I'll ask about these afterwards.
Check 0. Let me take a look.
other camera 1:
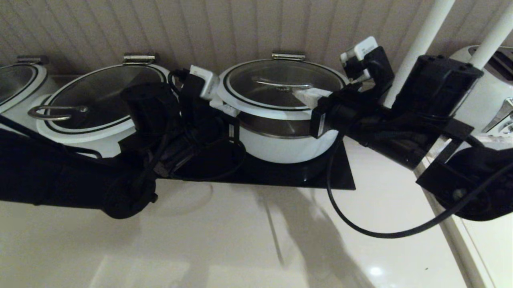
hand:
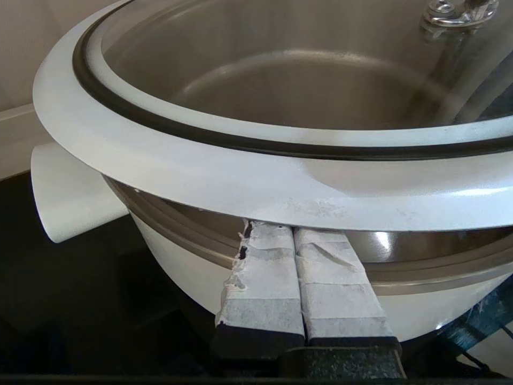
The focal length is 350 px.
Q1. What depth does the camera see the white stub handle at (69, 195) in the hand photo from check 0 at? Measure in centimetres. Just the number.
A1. 20.1

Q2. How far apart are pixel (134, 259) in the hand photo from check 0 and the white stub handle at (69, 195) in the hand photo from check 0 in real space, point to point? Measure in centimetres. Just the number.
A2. 9.3

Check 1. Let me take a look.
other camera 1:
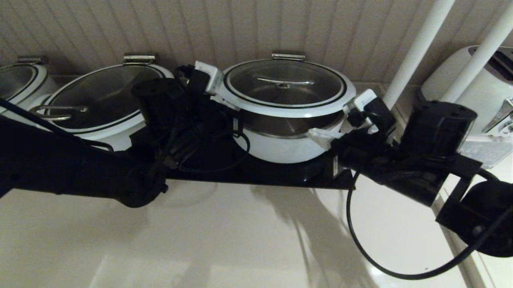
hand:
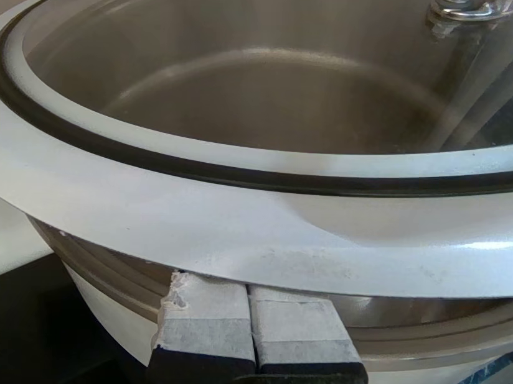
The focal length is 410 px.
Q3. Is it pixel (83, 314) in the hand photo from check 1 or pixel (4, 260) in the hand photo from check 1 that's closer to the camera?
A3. pixel (4, 260) in the hand photo from check 1

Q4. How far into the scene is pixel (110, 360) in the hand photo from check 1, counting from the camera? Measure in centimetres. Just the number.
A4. 22.7

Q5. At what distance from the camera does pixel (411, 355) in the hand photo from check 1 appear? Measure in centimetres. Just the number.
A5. 12.9

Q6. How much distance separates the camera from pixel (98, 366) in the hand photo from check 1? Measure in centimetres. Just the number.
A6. 22.4

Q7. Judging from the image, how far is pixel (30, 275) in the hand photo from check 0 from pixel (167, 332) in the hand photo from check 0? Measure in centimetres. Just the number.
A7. 12.5

